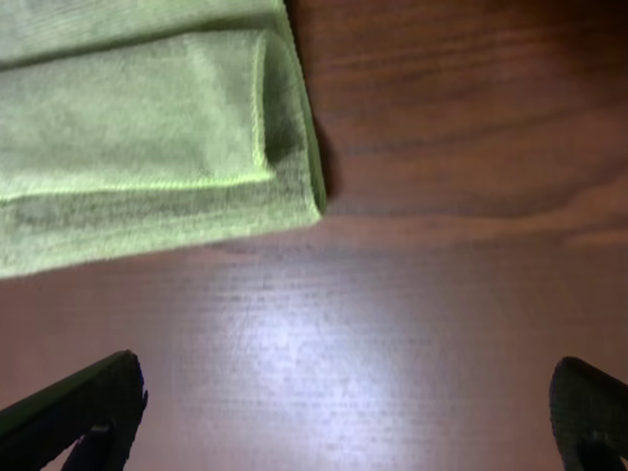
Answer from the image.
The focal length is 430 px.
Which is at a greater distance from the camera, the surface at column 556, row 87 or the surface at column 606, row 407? the surface at column 556, row 87
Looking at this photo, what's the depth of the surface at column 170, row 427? 25.2 cm
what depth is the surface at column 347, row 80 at 17.9 cm
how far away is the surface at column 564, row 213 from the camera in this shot 17.2 cm
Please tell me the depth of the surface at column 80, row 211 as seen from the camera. 20.5 cm
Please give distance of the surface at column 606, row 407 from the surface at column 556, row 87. 13.4 cm
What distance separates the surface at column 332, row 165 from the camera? 19.0 cm
